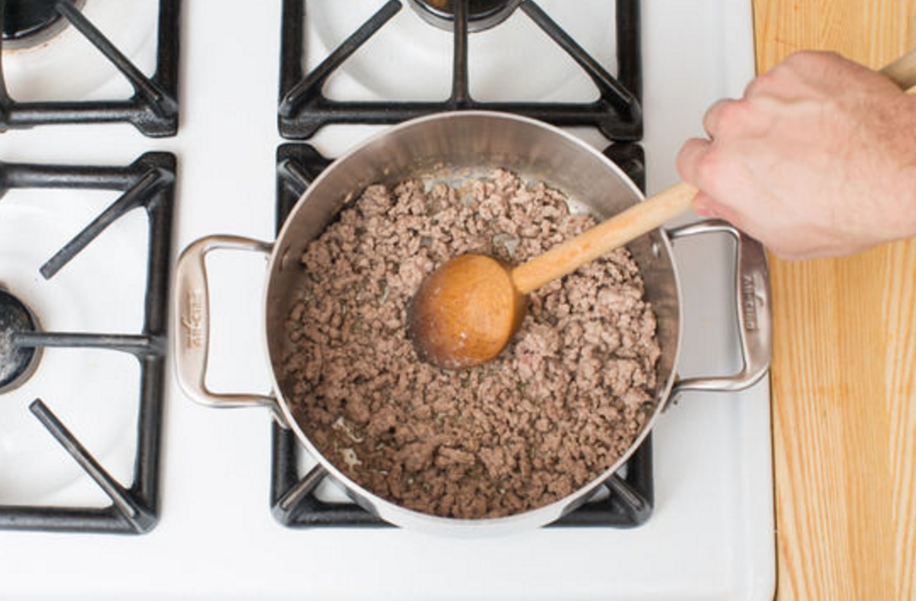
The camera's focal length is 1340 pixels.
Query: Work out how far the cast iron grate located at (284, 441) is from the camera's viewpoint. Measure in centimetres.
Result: About 85 centimetres
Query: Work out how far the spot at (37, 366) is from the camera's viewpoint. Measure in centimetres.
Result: About 87 centimetres
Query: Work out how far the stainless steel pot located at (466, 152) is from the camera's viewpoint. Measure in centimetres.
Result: About 90 centimetres
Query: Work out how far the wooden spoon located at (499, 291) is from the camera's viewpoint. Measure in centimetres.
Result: About 83 centimetres
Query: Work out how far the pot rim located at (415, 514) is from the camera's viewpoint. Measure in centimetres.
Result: About 77 centimetres
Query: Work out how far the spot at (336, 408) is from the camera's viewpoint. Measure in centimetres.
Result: About 87 centimetres
